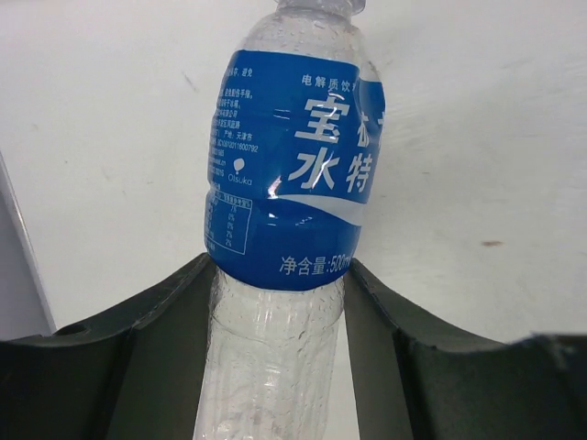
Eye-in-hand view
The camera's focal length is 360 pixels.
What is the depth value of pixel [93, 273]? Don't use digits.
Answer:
thirty-two centimetres
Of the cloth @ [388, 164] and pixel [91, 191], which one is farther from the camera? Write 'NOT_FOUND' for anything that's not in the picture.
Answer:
NOT_FOUND
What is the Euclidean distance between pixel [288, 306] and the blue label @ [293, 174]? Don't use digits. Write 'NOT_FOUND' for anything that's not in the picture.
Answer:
five centimetres
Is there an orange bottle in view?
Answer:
no
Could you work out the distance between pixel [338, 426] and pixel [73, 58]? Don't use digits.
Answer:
thirty-eight centimetres
